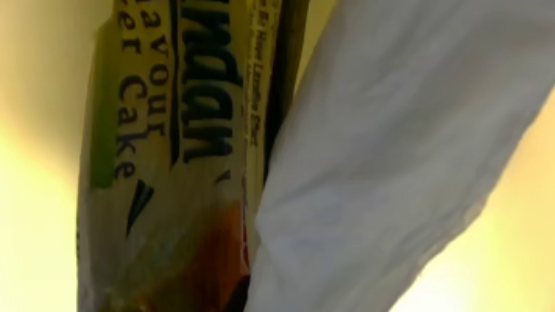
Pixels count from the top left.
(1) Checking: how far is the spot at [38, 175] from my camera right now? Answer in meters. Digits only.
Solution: 0.132
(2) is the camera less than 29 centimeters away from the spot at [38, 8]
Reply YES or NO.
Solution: YES.
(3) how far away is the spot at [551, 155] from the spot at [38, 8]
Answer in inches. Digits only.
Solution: 5.1
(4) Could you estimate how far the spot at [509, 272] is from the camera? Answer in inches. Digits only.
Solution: 5.4
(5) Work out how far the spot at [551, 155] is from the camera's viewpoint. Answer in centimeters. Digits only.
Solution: 12.7
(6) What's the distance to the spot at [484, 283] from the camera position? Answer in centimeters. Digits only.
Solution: 13.9
